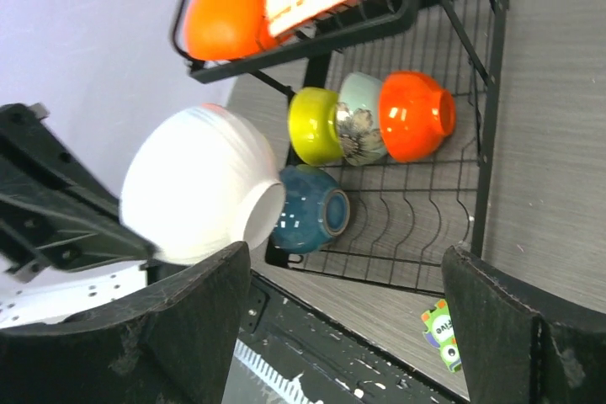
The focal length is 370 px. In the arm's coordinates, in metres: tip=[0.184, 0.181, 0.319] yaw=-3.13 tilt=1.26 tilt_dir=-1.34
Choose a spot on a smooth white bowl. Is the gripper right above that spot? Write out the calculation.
Smooth white bowl: at (201, 202)
Spot straight below the gripper: (505, 297)
Error right in the image ~ -0.107 m
Error up in the image ~ 0.041 m
Image right, in the arm's axes = (cos(yaw), sin(yaw)) = (cos(-3.13), sin(-3.13)) = (-1.000, -0.012)
Image up, in the arm's axes = (-sin(yaw), cos(yaw)) = (0.012, -1.000)
Move = error right * image right + error up * image up = -0.107 * (-1.000, -0.012) + 0.041 * (0.012, -1.000) = (0.107, -0.040) m
Target = tip + move = (0.184, 0.181) + (0.107, -0.040) = (0.291, 0.141) m
Distance to move = sqrt(0.107**2 + (-0.040)**2) = 0.114 m
Lined up (within 0.02 m)? 0.114 >= 0.02, so no
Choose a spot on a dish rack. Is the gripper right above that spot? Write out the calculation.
Dish rack: at (420, 199)
Spot straight below the gripper: (505, 297)
Error right in the image ~ -0.090 m
Error up in the image ~ 0.129 m
Image right, in the arm's axes = (cos(yaw), sin(yaw)) = (cos(-3.13), sin(-3.13)) = (-1.000, -0.012)
Image up, in the arm's axes = (-sin(yaw), cos(yaw)) = (0.012, -1.000)
Move = error right * image right + error up * image up = -0.090 * (-1.000, -0.012) + 0.129 * (0.012, -1.000) = (0.092, -0.128) m
Target = tip + move = (0.184, 0.181) + (0.092, -0.128) = (0.276, 0.053) m
Distance to move = sqrt(0.092**2 + (-0.128)**2) = 0.158 m
Lined up (within 0.02 m)? 0.158 >= 0.02, so no
